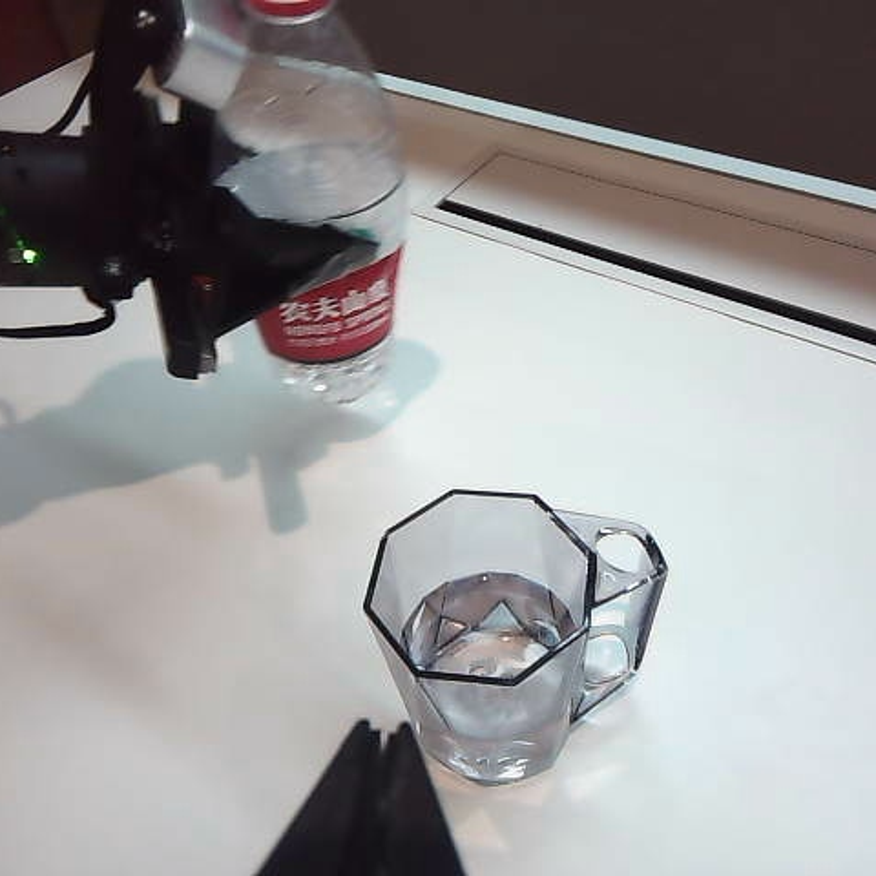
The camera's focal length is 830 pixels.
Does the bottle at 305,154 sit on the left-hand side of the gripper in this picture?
yep

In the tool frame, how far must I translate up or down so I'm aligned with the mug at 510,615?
down 18 centimetres

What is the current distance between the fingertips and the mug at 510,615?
about 27 centimetres

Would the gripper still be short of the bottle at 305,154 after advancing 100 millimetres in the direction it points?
yep

